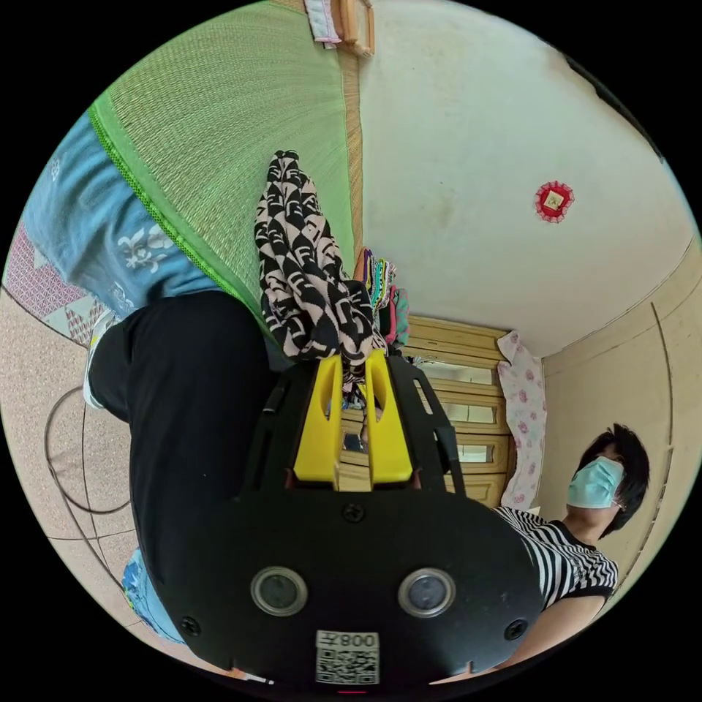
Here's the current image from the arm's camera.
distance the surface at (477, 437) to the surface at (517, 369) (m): 0.7
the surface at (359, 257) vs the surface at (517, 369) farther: surface at (517, 369)
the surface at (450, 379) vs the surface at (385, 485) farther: surface at (450, 379)
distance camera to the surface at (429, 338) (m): 1.7
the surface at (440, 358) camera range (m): 1.6
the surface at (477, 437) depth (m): 1.5
